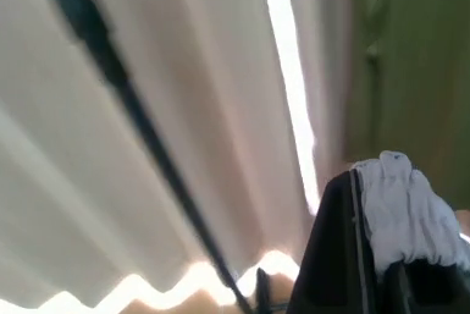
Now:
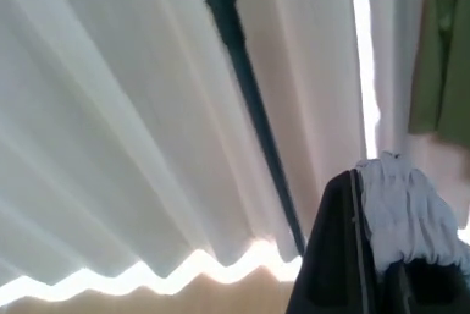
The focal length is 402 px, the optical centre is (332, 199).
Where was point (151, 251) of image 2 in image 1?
[72, 279]
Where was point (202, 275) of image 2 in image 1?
[135, 302]
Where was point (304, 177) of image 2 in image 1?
[241, 199]
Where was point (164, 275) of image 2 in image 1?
[92, 303]
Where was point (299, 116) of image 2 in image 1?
[229, 138]
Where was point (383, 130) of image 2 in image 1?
[319, 156]
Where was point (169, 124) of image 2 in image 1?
[74, 150]
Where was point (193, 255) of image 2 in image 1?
[125, 281]
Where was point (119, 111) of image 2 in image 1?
[10, 138]
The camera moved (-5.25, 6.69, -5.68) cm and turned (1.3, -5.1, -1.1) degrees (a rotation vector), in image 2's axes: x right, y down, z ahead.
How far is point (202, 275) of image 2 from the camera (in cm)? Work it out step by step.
Same point in image 1: (135, 302)
Lens distortion: small
Without the rotation = (135, 302) rotated by (-1.3, 5.1, 1.1) degrees = (175, 304)
Disparity in y = 304 - 275 = 29 px
Pixels from centre = 304 - 199 = 105 px
Depth = (focal length * move down - pixels from centre * move ahead) / disparity = (402 * 6.69 - 105 * (-5.68)) / 29 = (2689.38 - (-596.4)) / 29 = 3285.78 / 29 = 113.3 cm
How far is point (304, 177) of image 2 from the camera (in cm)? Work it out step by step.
Same point in image 1: (241, 199)
Lens distortion: small
Without the rotation = (241, 199) rotated by (-1.3, 5.1, 1.1) degrees = (278, 207)
Disparity in y = 207 - 177 = 30 px
Pixels from centre = 207 - 199 = 8 px
Depth = (focal length * move down - pixels from centre * move ahead) / disparity = (402 * 6.69 - 8 * (-5.68)) / 30 = (2689.38 - (-45.44)) / 30 = 2734.82 / 30 = 91.2 cm
